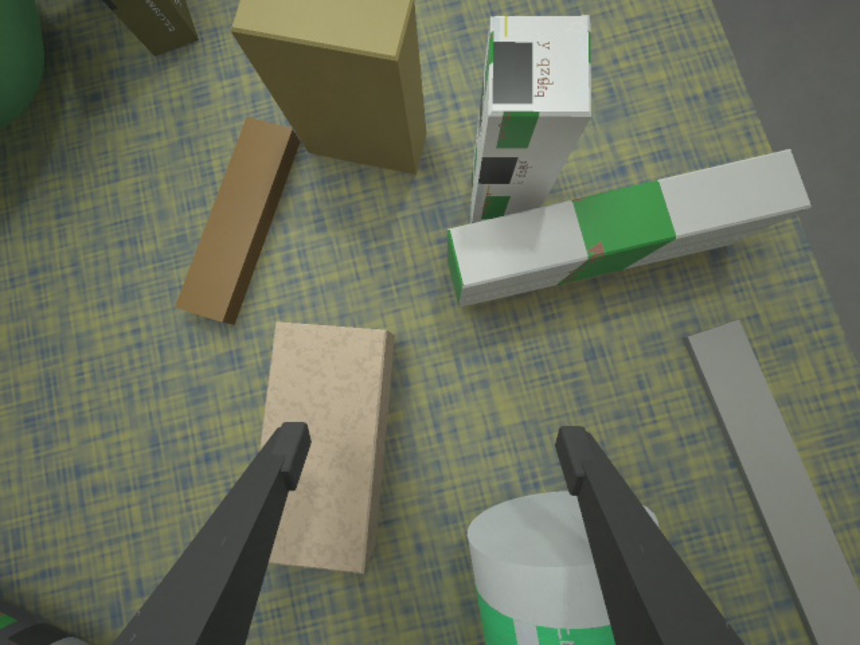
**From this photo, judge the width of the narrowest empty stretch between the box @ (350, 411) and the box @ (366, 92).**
~7.4 centimeters.

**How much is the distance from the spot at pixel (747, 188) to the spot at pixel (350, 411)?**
~15.5 centimeters.

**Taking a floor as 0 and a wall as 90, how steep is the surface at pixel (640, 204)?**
~0°.

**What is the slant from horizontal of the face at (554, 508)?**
~90°.

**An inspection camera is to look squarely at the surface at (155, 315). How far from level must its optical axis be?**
~90°.

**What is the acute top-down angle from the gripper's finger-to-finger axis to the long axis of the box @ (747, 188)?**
~14°.

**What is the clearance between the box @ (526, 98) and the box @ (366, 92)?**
~2.4 centimeters.

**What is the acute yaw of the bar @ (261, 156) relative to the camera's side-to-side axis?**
~73°.

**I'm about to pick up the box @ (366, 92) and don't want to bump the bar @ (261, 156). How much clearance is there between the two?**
~0.6 centimeters.

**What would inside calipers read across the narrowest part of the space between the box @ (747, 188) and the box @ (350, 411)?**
~3.0 centimeters.

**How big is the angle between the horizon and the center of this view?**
~83°.

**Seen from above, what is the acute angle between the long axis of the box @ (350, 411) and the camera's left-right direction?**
~85°.

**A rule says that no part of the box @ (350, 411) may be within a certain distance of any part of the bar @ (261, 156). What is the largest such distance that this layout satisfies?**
~2.8 centimeters.

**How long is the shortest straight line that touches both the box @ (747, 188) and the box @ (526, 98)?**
~0.5 centimeters.

